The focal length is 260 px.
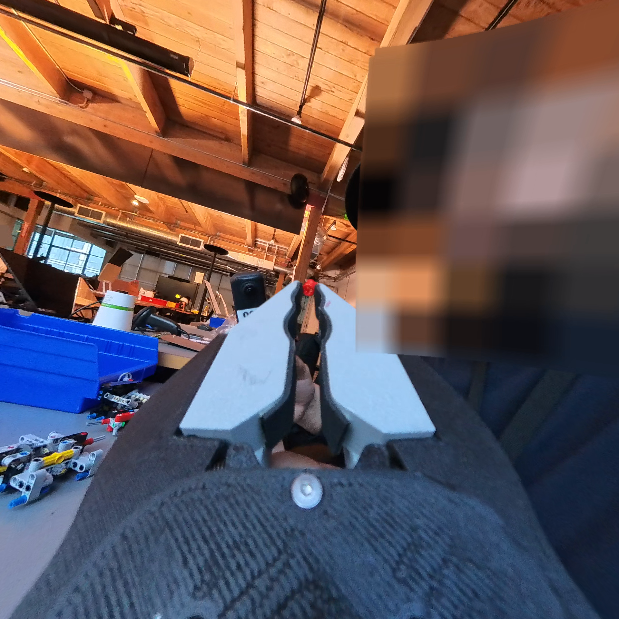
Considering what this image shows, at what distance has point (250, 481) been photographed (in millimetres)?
51

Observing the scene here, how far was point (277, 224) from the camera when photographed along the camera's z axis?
14.283 ft

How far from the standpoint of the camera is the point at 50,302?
2390mm

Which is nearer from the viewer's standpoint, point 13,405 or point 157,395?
point 157,395

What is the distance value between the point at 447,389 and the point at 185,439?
71 mm

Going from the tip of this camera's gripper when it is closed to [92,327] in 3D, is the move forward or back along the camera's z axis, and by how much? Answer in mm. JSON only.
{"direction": "forward", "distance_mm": 396}

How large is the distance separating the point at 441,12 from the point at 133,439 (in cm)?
316.4

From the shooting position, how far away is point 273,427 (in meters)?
0.07

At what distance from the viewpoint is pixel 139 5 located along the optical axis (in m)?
2.39

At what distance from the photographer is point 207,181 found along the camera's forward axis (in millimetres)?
4141

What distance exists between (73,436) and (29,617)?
1.058 feet

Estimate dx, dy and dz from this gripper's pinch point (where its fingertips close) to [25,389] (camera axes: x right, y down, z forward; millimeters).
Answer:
(-390, 125, 206)

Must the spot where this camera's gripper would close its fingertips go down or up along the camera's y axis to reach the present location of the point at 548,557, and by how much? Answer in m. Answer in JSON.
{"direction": "down", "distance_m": 0.057}

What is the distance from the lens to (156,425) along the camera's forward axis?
0.214ft

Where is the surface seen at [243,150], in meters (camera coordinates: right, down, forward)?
(-0.926, -2.234, 3.647)

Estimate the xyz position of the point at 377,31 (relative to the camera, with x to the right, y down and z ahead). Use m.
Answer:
(0.570, -2.332, 2.180)

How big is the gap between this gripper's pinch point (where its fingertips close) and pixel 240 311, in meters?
0.22

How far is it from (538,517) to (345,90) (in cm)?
355.3

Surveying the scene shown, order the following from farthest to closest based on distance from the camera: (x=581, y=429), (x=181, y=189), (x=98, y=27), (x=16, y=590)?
(x=181, y=189) → (x=98, y=27) → (x=581, y=429) → (x=16, y=590)

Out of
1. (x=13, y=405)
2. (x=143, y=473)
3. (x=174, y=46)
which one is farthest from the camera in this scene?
(x=174, y=46)

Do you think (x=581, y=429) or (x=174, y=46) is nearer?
(x=581, y=429)

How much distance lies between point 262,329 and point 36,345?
444mm

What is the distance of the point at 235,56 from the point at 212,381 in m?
3.43

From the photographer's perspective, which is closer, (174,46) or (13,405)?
(13,405)

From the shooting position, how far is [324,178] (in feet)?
12.47

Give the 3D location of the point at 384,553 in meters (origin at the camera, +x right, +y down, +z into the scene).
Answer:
(0.012, 0.040, 0.042)

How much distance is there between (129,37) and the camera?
7.603 ft
